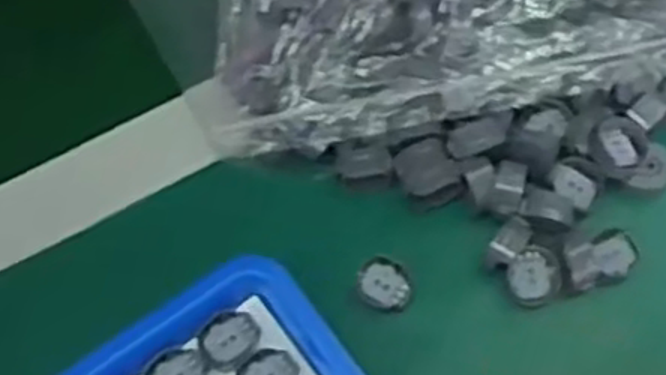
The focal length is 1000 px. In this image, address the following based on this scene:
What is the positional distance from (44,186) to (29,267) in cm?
4.2

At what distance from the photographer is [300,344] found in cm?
48.1

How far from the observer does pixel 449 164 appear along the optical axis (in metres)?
0.490

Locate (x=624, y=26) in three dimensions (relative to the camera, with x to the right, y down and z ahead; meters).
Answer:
(0.144, -0.080, 0.488)

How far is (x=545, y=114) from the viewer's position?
51.1 centimetres

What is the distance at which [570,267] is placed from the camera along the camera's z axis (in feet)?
1.555

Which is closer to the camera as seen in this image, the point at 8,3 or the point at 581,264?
the point at 581,264

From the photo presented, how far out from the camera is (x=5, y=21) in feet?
3.497

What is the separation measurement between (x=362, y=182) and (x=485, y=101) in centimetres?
7.4

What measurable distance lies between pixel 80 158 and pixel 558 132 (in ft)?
0.801

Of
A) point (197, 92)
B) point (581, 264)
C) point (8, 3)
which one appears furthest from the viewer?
point (8, 3)

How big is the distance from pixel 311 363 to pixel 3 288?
0.165 m

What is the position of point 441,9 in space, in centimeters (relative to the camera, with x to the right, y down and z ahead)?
(5.4, -8.6, 49.3)

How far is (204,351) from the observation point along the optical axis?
0.479 metres

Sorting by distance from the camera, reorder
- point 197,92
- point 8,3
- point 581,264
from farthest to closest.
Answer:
point 8,3 > point 197,92 > point 581,264

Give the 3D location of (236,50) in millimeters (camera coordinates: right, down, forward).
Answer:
(-46, -66, 504)

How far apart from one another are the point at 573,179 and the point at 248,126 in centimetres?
16.4

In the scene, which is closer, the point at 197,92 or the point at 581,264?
the point at 581,264

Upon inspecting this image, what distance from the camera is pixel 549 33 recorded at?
19.45 inches

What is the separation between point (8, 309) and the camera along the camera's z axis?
53.1 centimetres

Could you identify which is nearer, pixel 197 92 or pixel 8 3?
pixel 197 92

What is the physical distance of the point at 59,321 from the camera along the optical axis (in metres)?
0.547

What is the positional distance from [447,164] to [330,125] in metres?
0.060
